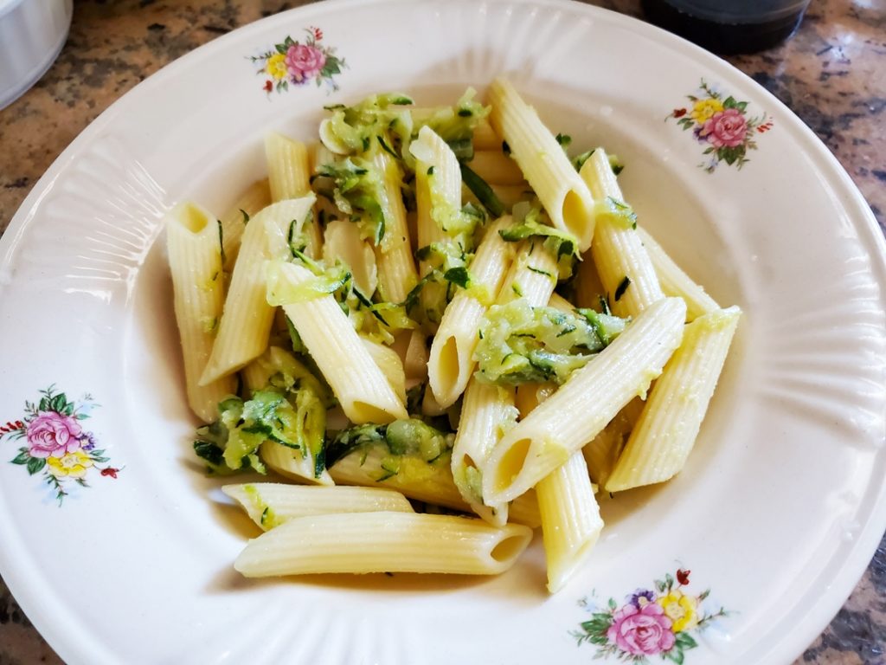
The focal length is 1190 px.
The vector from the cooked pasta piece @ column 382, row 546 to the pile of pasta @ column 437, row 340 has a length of four centimetres.
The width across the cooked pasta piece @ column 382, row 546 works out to one centimetre.
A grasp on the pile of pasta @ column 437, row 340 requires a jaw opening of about eleven centimetres.
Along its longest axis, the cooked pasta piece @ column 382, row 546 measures five centimetres.
